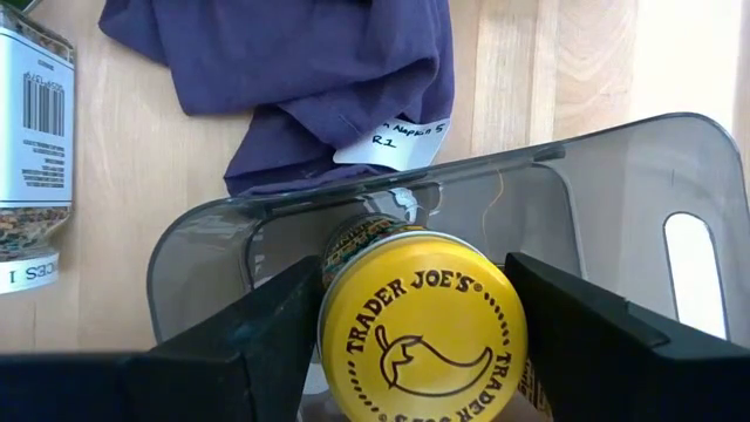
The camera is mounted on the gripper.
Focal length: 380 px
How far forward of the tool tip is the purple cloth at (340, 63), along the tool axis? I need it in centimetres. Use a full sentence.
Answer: The gripper's remaining advance to be level with the purple cloth at (340, 63) is 7.2 centimetres.
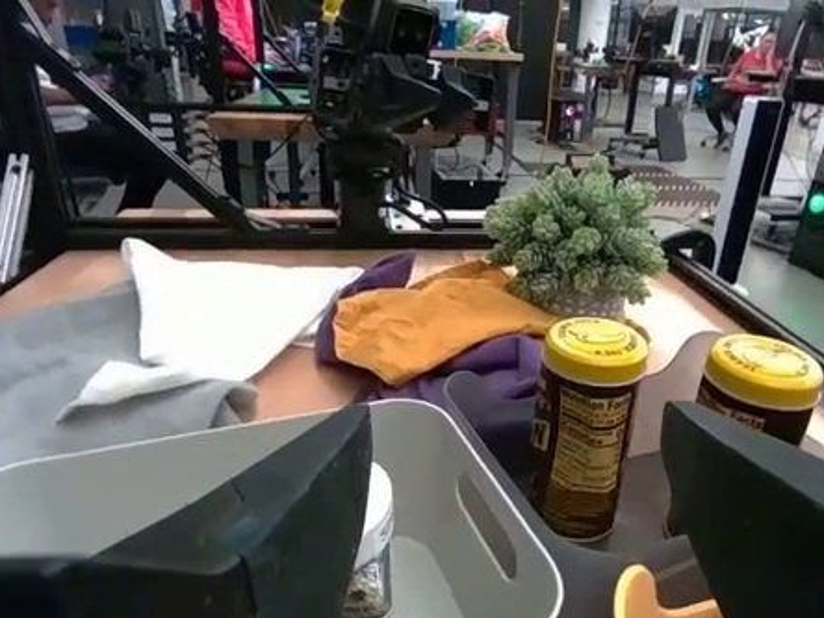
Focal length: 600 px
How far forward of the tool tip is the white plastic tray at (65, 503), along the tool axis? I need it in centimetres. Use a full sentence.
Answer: The gripper's remaining advance to be level with the white plastic tray at (65, 503) is 11.0 centimetres.
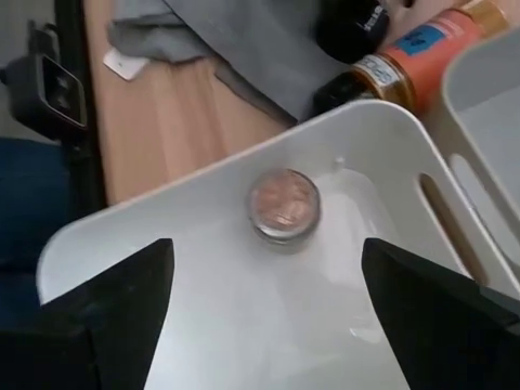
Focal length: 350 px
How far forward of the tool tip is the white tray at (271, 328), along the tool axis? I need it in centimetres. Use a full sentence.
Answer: The gripper's remaining advance to be level with the white tray at (271, 328) is 8.4 centimetres.
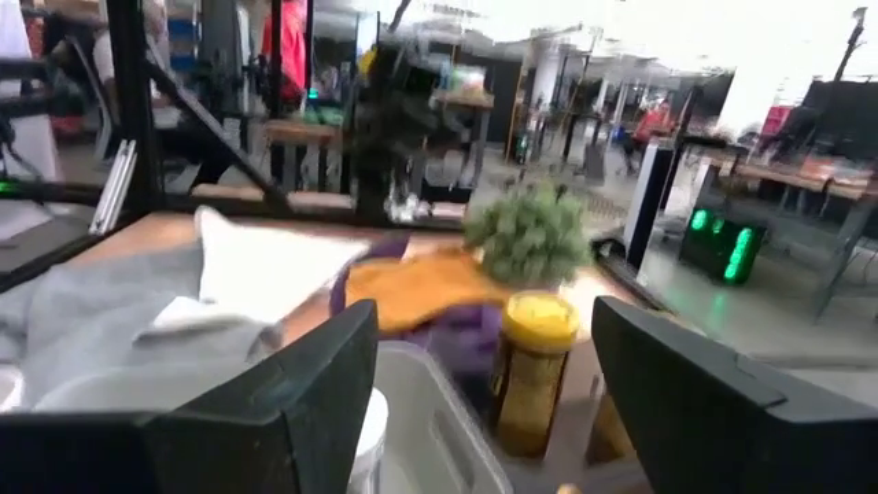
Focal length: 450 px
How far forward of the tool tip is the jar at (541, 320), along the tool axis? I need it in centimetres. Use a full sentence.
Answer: The gripper's remaining advance to be level with the jar at (541, 320) is 15.1 centimetres.
